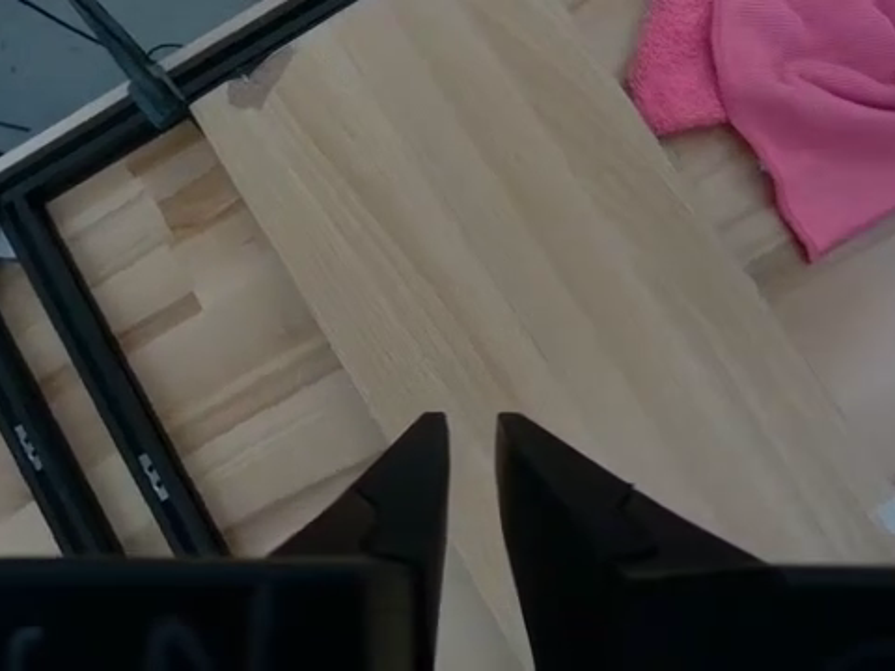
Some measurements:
How far is the cloth seen at (672, 73) in front of your fingers, counting only the direction they point?
Answer:
10.7 inches
What left-right shift would put the TCP in line with the cloth seen at (672, 73)?
Answer:
right by 5.2 inches
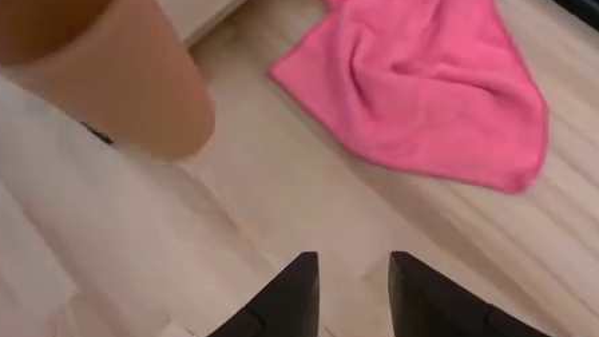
How far is the orange-brown cup in front of your fingers, counting only the direction they point?
Answer:
3.8 inches
What left-right shift would put the TCP in line with the orange-brown cup?
Answer:
left by 4.2 inches
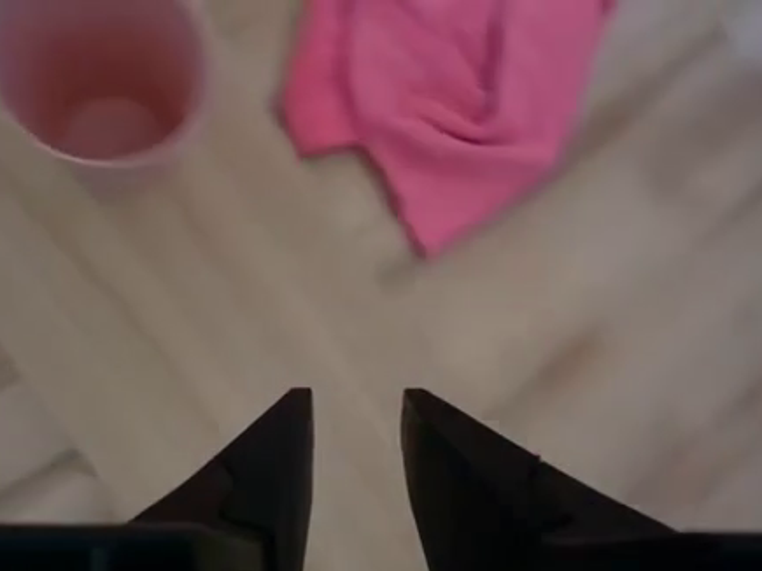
How far is the small pink cup in front of your fingers, counting only the direction they point?
Answer:
8.0 inches
What left-right shift would put the TCP in line with the cloth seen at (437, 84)?
Answer:
right by 3.1 inches
